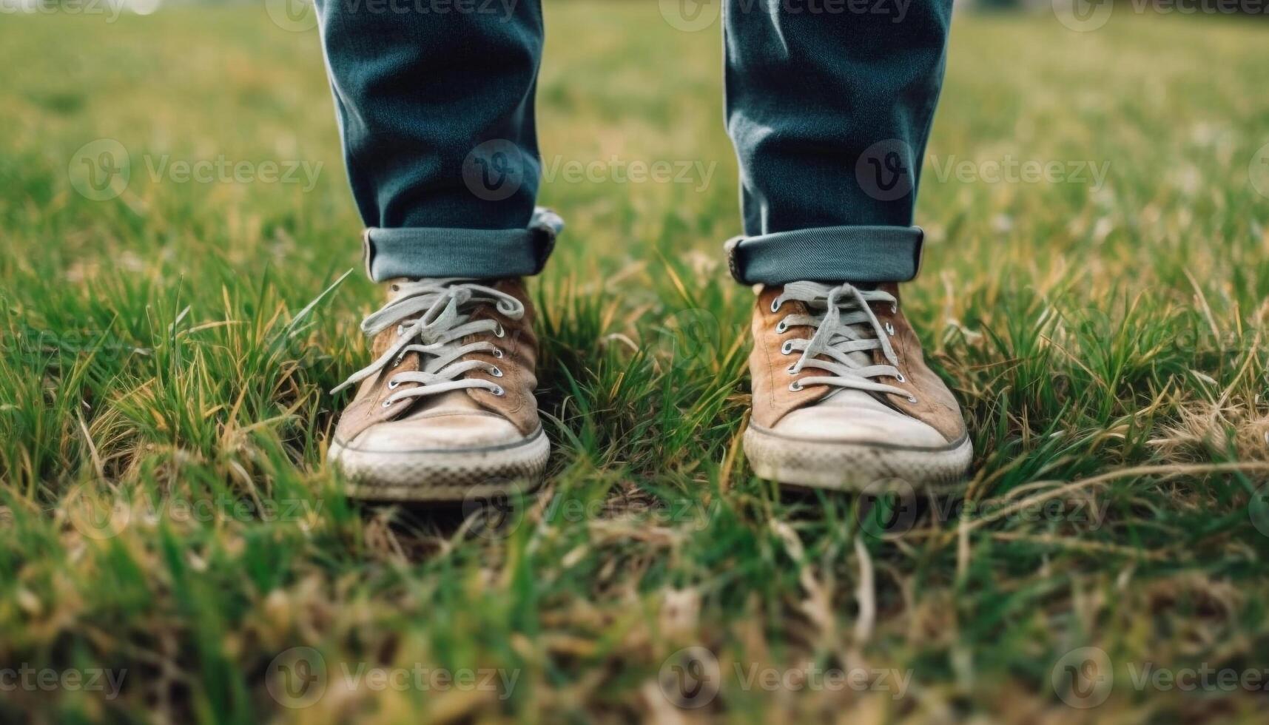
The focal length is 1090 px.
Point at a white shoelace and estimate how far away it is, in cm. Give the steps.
Location: (436, 336)
Endpoints: (334, 390), (519, 301)
Apparent size = sqrt((519 - 334)**2 + (390 - 301)**2) = 205 px
Physical size ~ 10.9 cm
Depth = focal length * physical size / apparent size = 1090 * 10.9 / 205 = 58.0 cm
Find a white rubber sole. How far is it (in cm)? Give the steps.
Location: (855, 464)
Endpoints: (745, 456), (968, 469)
Apparent size = sqrt((968 - 745)**2 + (469 - 456)**2) = 223 px
Physical size ~ 10.4 cm
Depth = focal length * physical size / apparent size = 1090 * 10.4 / 223 = 50.8 cm
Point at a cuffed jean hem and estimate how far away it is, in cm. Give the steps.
Location: (828, 254)
Endpoints: (729, 259), (919, 249)
Apparent size = sqrt((919 - 729)**2 + (259 - 249)**2) = 190 px
Physical size ~ 10.2 cm
Depth = focal length * physical size / apparent size = 1090 * 10.2 / 190 = 58.5 cm
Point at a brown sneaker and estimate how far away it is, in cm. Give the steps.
Location: (846, 393)
Endpoints: (758, 305), (951, 483)
Apparent size = sqrt((951 - 758)**2 + (483 - 305)**2) = 263 px
Physical size ~ 13.1 cm
Depth = focal length * physical size / apparent size = 1090 * 13.1 / 263 = 54.3 cm
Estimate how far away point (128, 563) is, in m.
0.434
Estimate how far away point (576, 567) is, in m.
0.472
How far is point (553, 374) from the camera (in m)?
0.649
